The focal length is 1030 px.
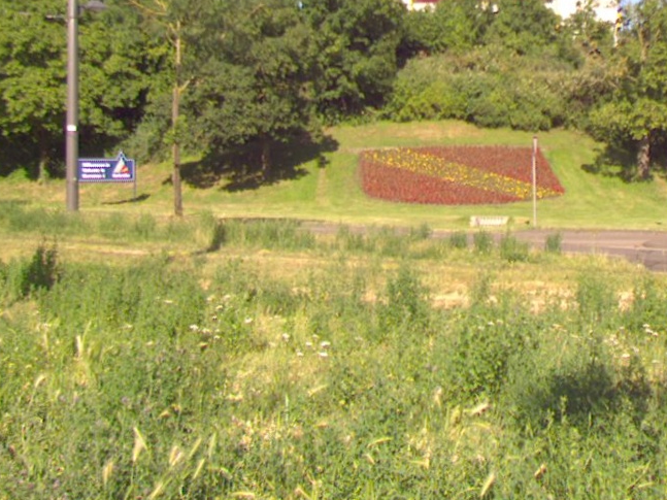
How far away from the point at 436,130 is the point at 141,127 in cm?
1593

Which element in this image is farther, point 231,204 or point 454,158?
point 454,158

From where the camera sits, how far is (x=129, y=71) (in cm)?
5602

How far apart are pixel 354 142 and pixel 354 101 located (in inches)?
85.5

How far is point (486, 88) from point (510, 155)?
202 inches

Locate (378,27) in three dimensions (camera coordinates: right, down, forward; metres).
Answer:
(2.37, -11.14, 52.24)

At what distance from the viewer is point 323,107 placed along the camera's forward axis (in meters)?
54.4

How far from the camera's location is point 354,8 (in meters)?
51.5

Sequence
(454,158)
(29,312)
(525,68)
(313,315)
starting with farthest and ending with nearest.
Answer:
1. (525,68)
2. (454,158)
3. (313,315)
4. (29,312)

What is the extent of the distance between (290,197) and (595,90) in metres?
17.9

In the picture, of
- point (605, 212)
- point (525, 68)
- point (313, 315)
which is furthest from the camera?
point (525, 68)

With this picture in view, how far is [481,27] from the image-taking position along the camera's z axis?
198 feet

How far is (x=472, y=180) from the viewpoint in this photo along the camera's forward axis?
45904 mm

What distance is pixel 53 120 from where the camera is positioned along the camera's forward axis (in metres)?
53.3

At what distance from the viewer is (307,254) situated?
18.8 metres

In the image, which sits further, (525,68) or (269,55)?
(525,68)

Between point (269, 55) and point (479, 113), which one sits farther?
point (479, 113)

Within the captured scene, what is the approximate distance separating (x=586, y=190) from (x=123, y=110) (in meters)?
25.2

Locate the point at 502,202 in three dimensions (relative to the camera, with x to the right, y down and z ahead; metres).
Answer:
(7.05, -1.92, 42.38)

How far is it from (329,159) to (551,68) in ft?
50.6

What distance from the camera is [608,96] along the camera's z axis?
5180cm

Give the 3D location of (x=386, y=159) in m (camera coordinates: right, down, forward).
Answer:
(2.56, -4.30, 49.52)

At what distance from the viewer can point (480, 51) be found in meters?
59.2
